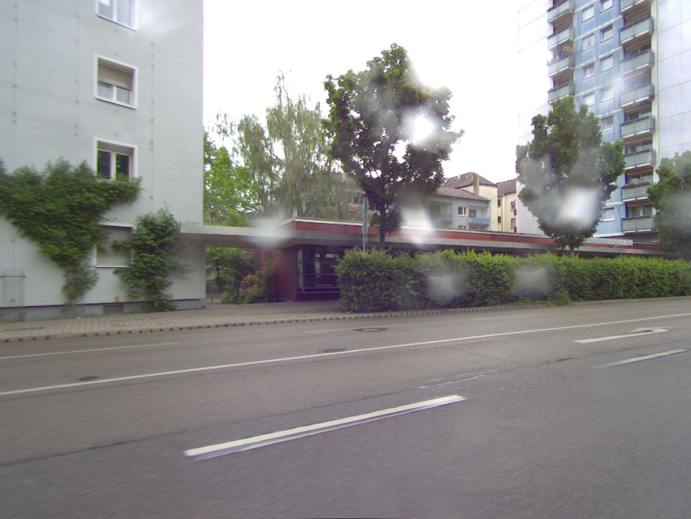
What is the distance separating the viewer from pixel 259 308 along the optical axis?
16.3 m

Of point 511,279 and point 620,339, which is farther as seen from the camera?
point 511,279

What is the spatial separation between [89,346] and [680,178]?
36549 mm

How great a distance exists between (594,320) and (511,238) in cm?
1611

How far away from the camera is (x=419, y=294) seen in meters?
16.9

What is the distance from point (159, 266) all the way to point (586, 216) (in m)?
22.9

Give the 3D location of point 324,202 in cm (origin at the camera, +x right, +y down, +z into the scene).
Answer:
(-192, -502, 3917)

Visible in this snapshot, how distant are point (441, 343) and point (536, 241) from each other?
62.0 feet

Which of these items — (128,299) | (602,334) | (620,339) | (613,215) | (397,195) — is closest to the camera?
(620,339)

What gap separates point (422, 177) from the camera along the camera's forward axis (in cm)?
1703

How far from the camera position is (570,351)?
7.46 meters

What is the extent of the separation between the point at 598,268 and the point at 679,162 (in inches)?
547

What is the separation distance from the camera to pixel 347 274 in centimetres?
1594

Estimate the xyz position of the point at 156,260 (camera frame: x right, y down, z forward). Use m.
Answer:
(-6.82, 0.03, 15.50)

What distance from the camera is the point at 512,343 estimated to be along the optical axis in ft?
27.0

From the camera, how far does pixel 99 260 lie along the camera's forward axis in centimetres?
1488

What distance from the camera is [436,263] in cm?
1726

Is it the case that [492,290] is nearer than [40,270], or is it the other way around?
[40,270]

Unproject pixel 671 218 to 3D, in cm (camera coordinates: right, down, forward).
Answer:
(2331, -283, 3002)

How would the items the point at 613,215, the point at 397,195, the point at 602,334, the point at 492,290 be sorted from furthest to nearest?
the point at 613,215, the point at 492,290, the point at 397,195, the point at 602,334

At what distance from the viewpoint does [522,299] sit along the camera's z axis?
784 inches

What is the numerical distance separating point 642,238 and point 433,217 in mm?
29512

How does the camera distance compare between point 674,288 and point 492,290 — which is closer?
point 492,290
